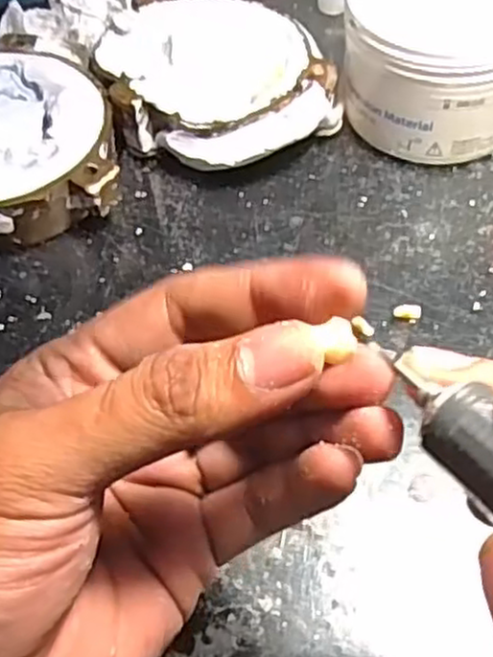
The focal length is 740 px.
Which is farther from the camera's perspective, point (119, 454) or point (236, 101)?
point (236, 101)

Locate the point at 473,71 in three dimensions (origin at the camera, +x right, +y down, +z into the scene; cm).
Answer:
(9.4, -10.6, 30.9)

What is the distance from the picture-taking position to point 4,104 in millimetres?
355

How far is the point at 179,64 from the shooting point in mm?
360

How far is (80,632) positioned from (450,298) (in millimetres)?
202

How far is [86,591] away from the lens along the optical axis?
0.570ft

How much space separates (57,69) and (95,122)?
1.56 inches

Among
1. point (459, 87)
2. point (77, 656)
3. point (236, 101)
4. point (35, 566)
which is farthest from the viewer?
point (236, 101)

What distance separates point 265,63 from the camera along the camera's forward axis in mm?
363

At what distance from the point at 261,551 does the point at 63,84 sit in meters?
0.226

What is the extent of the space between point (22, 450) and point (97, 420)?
0.052 ft

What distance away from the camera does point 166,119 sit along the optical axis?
13.41 inches

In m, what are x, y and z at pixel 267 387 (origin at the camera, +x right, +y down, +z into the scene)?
(0.004, 0.012, 0.147)

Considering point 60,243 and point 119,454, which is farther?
point 60,243

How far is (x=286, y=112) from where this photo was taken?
1.105 feet

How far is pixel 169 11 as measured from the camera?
0.381 meters

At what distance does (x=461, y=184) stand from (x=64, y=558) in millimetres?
262

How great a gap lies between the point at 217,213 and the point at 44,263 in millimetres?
79

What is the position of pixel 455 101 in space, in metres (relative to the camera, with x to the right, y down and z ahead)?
(0.090, -0.097, 0.319)

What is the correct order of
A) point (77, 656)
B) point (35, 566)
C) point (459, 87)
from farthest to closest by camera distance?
point (459, 87) > point (77, 656) > point (35, 566)

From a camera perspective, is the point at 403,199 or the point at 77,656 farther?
the point at 403,199

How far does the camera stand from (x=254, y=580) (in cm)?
23.9

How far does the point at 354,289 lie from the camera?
0.162 m
